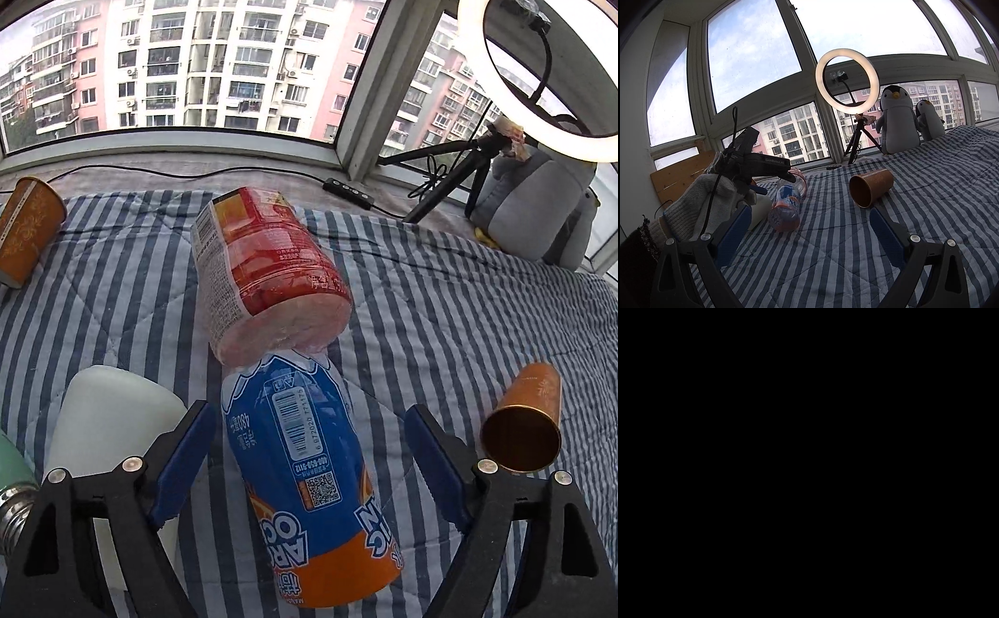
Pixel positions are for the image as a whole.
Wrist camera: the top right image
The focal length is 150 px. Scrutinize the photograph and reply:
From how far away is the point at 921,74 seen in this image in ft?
1.66

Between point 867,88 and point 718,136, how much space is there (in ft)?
2.88

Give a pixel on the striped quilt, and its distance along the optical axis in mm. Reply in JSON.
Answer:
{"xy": [928, 189], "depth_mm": 245}

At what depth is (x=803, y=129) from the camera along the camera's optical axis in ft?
2.48

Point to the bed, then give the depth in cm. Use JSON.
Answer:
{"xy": [928, 201], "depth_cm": 21.4}

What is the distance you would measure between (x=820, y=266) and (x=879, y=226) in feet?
0.50

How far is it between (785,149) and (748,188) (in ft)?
1.87

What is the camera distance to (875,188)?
10.48 inches

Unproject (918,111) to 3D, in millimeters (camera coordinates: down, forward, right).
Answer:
(-209, 534, 508)

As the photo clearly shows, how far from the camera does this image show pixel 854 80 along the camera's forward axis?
55.9 cm

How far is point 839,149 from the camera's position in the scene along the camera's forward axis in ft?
2.28

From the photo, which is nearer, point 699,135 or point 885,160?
point 885,160

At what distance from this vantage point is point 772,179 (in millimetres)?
734

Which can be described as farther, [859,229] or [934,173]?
[934,173]

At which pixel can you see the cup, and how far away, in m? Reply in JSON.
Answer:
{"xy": [870, 188], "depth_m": 0.260}

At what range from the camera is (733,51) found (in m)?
0.67

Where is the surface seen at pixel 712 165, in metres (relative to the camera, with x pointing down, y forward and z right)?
(0.018, 0.225, -0.176)

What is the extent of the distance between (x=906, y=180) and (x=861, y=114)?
309 mm

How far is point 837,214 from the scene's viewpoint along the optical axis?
0.985 ft

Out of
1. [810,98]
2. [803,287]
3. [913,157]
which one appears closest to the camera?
[803,287]
